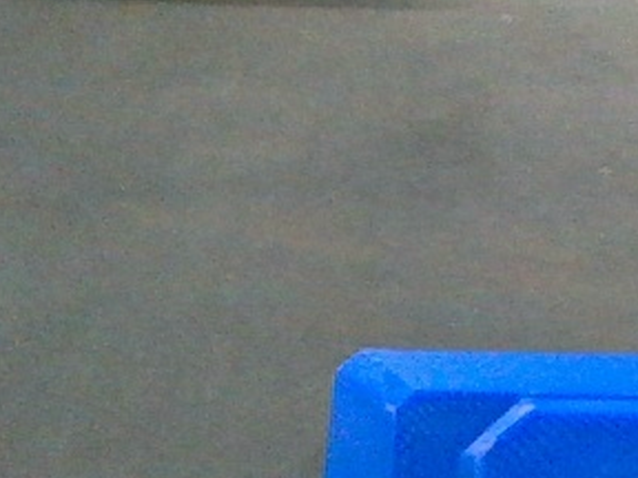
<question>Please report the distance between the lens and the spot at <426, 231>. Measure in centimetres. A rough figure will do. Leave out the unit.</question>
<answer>58</answer>
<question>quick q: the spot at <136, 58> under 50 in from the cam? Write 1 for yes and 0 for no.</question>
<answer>1</answer>
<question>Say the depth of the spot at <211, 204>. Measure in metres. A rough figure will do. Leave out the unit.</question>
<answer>0.63</answer>
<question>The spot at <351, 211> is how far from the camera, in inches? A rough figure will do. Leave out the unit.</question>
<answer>24</answer>
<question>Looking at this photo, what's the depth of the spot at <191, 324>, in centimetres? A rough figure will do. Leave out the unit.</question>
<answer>50</answer>
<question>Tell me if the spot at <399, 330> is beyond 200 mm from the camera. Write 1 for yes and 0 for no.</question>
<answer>1</answer>
